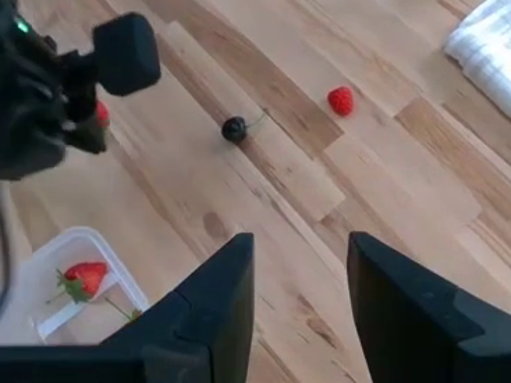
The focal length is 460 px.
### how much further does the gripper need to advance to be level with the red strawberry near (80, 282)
0.23 m

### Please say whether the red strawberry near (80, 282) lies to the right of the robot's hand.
No

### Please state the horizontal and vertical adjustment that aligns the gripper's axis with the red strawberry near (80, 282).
Left: 0.17 m / down: 0.17 m

